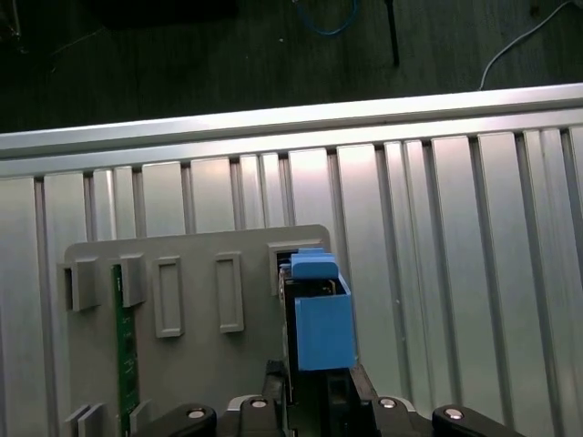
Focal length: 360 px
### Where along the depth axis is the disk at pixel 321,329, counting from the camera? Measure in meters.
Approximately 0.126 meters.

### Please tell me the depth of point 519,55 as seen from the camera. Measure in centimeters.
Approximately 118.0 centimeters.

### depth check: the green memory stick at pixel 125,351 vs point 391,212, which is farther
Point 391,212.

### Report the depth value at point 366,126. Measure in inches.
Approximately 11.7 inches.

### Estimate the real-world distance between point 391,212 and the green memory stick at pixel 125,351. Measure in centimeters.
Approximately 22.6 centimeters.

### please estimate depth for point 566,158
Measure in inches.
Approximately 11.8 inches.

